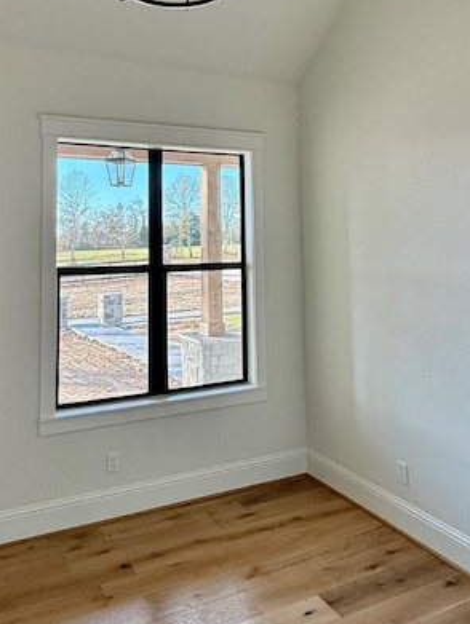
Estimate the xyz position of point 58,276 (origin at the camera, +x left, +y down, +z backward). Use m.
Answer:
(1.02, -0.23, -3.17)

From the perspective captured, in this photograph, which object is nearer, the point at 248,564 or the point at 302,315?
the point at 248,564

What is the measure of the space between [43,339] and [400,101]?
2369 mm

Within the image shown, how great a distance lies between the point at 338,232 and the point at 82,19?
1995 millimetres

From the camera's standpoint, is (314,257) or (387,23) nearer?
(387,23)

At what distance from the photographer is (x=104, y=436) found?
3363 mm

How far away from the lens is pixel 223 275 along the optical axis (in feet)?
12.5

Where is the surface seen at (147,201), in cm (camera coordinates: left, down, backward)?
(56, -72, -345)

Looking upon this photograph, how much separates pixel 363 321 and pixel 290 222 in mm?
863

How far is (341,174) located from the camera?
3479mm

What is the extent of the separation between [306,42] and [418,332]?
1.94 m

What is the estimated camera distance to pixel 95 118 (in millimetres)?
3075

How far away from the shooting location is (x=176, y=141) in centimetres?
335

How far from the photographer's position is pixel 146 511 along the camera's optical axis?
354 centimetres

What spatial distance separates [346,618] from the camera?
105 inches

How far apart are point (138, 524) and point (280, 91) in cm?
285

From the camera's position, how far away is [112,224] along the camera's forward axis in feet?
11.0

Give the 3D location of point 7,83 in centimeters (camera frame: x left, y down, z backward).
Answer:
(125, -126, -282)

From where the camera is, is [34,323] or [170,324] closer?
[34,323]

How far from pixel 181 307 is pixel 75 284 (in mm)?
720

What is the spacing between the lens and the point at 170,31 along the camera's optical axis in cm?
301
